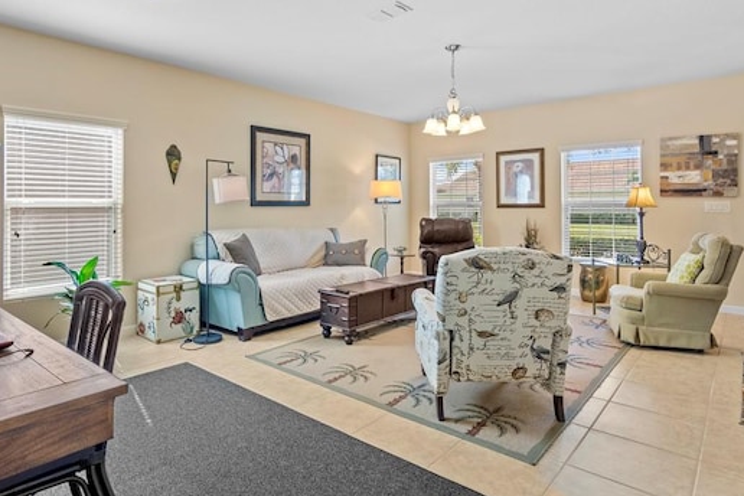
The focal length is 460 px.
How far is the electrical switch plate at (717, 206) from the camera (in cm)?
506.2
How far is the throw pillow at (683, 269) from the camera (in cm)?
392.5
